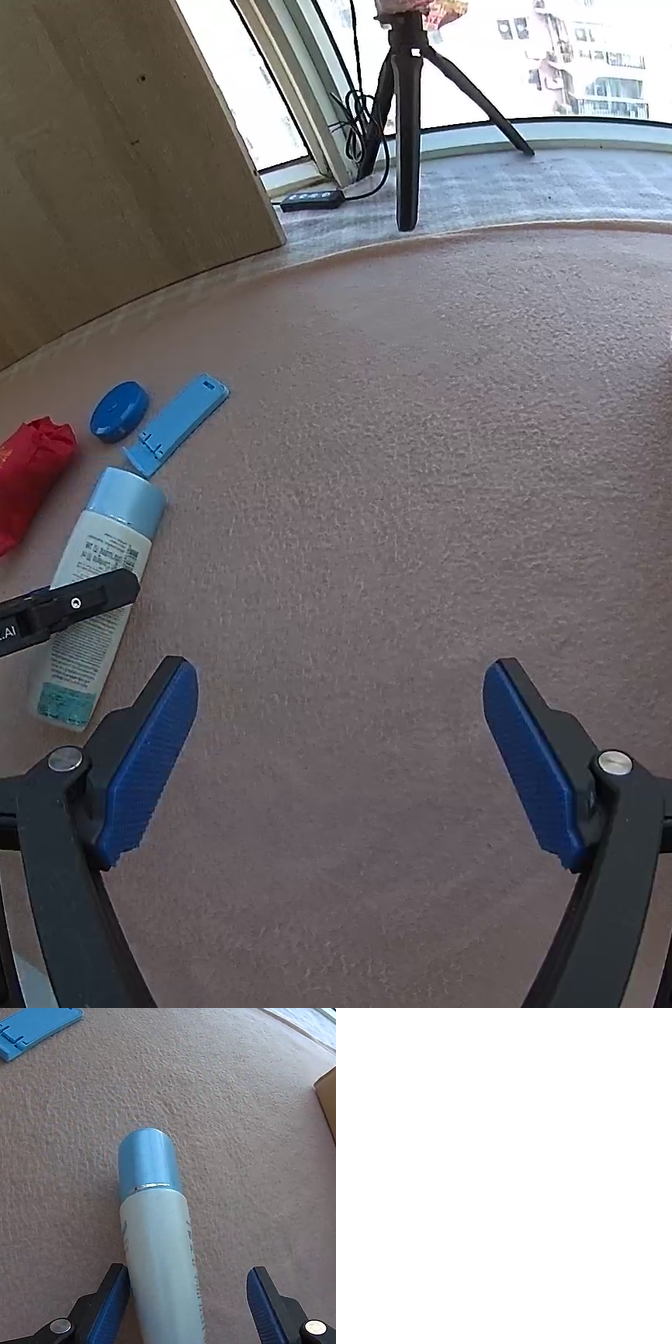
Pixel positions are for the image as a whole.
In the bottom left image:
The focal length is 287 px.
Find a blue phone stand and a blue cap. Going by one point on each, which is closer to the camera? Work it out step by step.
Blue phone stand: pixel (31, 1027), depth ≈ 15.0 cm
Blue cap: pixel (148, 1161), depth ≈ 11.7 cm
Comparison: 11.7 < 15.0
Closer to the camera: blue cap
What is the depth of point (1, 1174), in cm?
12.0
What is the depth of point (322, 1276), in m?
0.205
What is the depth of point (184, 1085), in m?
0.202
